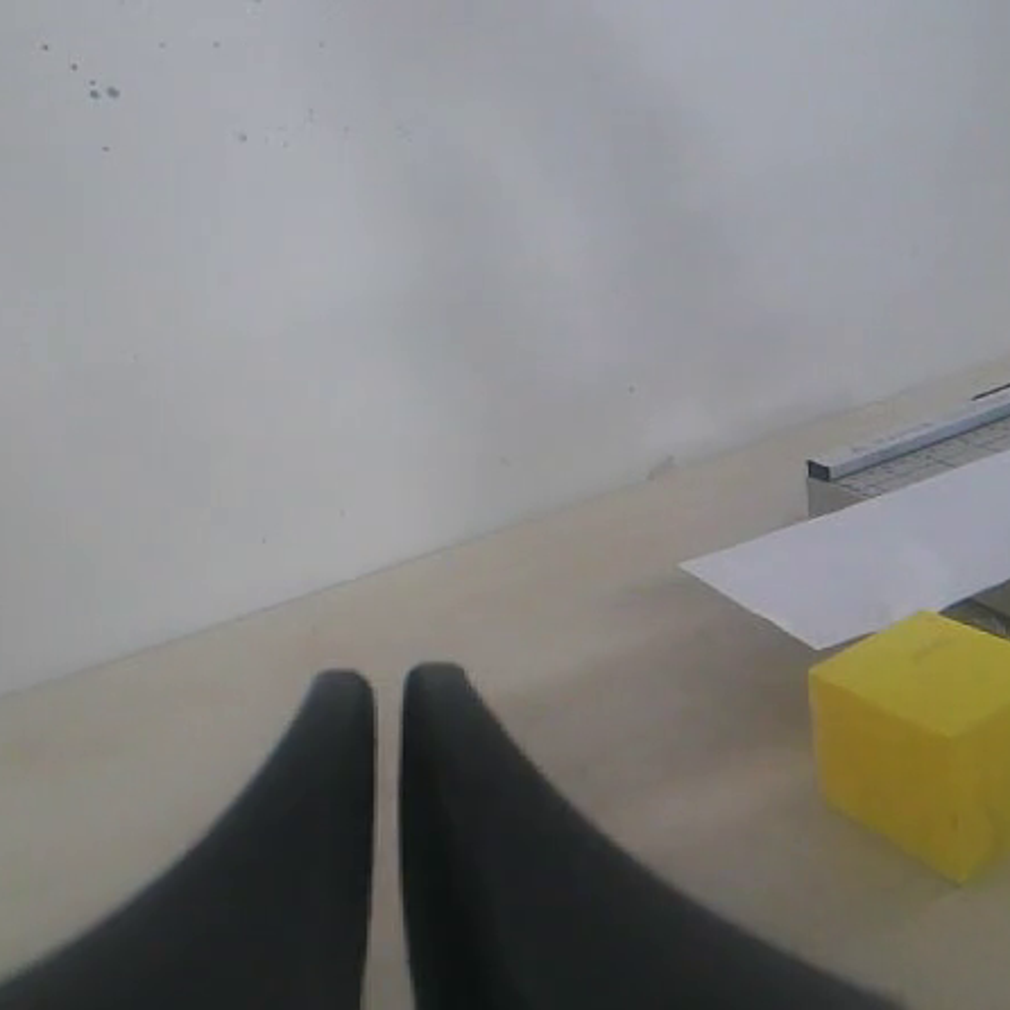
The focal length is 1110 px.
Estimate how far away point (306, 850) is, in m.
0.08
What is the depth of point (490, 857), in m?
0.08
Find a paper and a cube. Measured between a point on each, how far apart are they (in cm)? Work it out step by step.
Paper: at (936, 533), depth ≈ 51.4 cm
Cube: at (940, 734), depth ≈ 36.1 cm
Difference across the image ≈ 9.5 cm
Depth difference = 51.4 - 36.1 = 15.3 cm
Straight-line distance = √(difference across the image² + depth difference²) = √(9.5² + 15.3²) = 18.0 cm
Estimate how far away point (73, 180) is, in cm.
59.7
